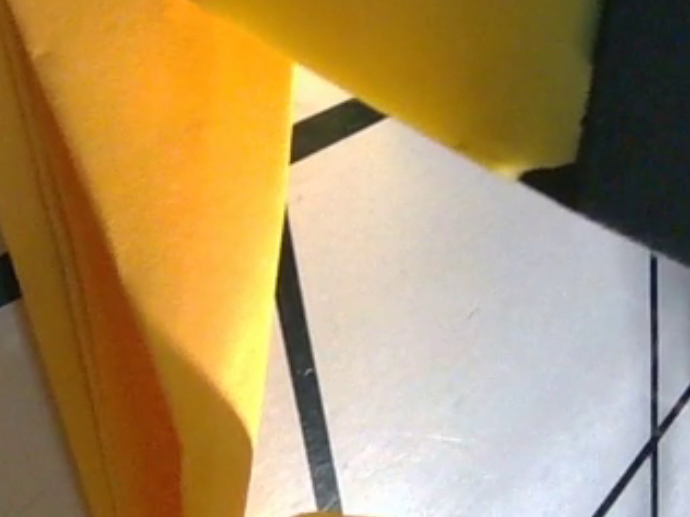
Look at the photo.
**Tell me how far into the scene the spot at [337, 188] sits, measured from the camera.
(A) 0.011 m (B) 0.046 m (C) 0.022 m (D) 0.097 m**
(D)

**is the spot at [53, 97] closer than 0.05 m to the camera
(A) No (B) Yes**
(A)

